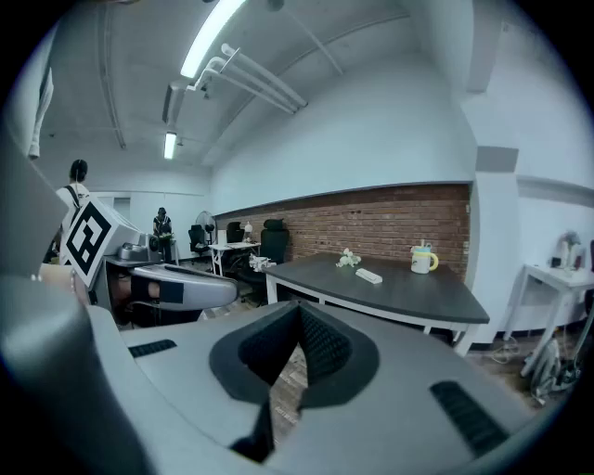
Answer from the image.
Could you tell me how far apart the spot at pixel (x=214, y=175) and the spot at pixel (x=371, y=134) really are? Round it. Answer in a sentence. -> As the crow flies, the spot at pixel (x=214, y=175) to the spot at pixel (x=371, y=134) is 14 ft.
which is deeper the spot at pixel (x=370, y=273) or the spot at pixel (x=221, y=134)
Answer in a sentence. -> Comparing the spot at pixel (x=221, y=134) and the spot at pixel (x=370, y=273), the more distant object is the spot at pixel (x=221, y=134).
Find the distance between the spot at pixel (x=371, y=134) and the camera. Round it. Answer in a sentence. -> Seen from the camera, the spot at pixel (x=371, y=134) lies at a depth of 4 ft.
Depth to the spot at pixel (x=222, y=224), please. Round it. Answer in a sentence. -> The camera's distance to the spot at pixel (x=222, y=224) comes out to 12 ft.
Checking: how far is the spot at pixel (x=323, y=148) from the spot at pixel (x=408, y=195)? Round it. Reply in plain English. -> Straight-line distance, the spot at pixel (x=323, y=148) to the spot at pixel (x=408, y=195): 3 ft.
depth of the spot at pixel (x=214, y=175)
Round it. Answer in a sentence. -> The camera's distance to the spot at pixel (x=214, y=175) comes out to 12 ft.
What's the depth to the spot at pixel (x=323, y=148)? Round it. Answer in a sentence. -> In camera coordinates, the spot at pixel (x=323, y=148) has a depth of 5 ft.
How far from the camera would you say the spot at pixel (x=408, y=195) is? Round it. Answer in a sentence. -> The distance from the camera to the spot at pixel (x=408, y=195) is 3 ft.
